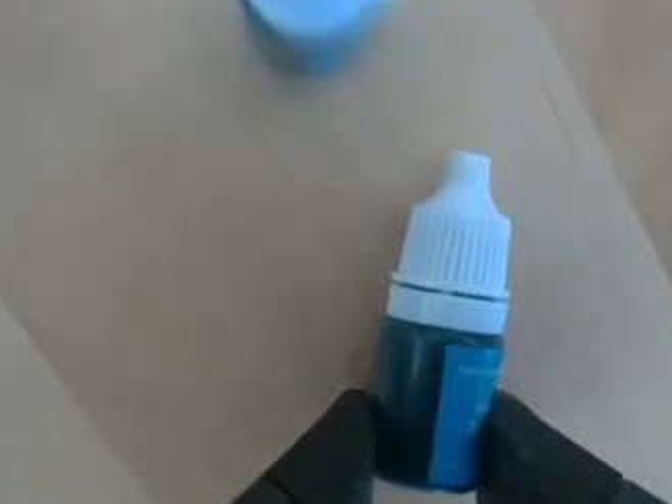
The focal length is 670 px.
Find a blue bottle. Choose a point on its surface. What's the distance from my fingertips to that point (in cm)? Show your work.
Where the fingertips would meet: pixel (424, 434), depth: about 10.9 cm
Blue bottle: pixel (449, 299), depth: about 9.4 cm
Ahead = object depth - fingertip depth = 9.4 - 10.9 = -1.5 cm
Right of the fingertips: about 0.2 cm
Down from the fingertips: about -2.2 cm
Distance = sqrt(ahead^2 + right^2 + down^2) = sqrt((-1.5)^2 + 0.2^2 + (-2.2)^2) = 2.7 cm
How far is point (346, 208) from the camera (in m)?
0.102
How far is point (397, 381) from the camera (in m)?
0.095
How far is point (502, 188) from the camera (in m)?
0.105
